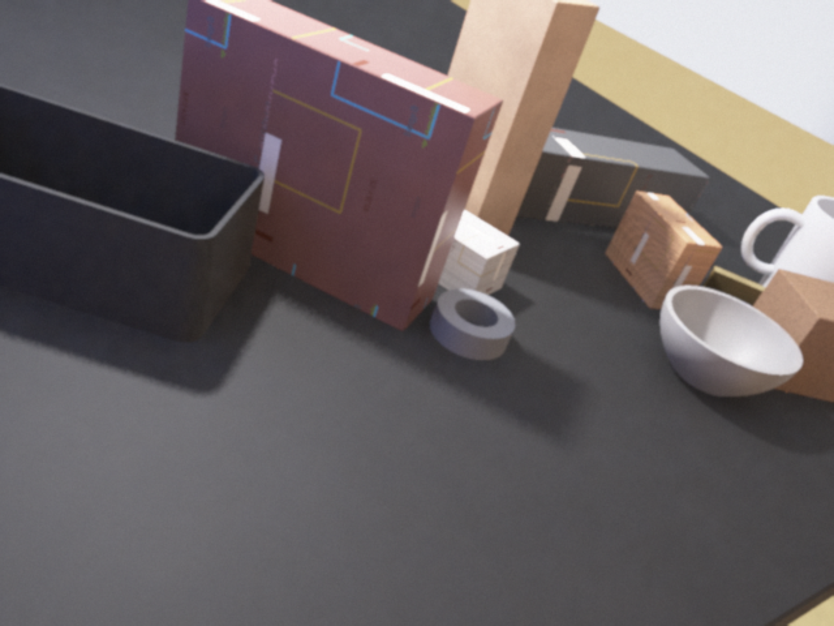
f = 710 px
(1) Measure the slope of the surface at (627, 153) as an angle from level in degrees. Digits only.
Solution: 0
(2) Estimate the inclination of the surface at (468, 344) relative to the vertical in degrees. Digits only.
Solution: 0
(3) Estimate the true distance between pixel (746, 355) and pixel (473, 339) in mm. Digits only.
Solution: 240
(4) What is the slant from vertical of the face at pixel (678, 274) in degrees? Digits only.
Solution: 0
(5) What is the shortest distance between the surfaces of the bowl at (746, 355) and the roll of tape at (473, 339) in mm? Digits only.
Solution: 116
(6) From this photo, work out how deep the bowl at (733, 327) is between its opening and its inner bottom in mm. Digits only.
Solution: 41
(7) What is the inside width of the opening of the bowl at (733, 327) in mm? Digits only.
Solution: 97
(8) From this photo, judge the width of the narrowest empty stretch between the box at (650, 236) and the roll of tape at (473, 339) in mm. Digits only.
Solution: 170
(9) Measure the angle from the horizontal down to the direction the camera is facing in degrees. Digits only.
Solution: 33
